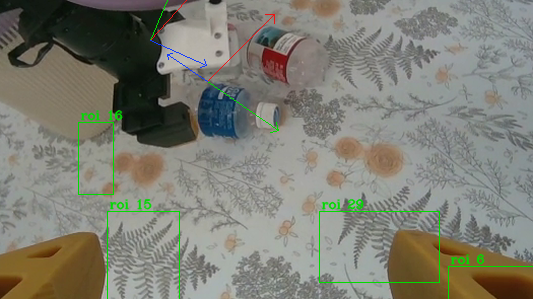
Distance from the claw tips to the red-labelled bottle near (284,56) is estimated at 0.392 meters.
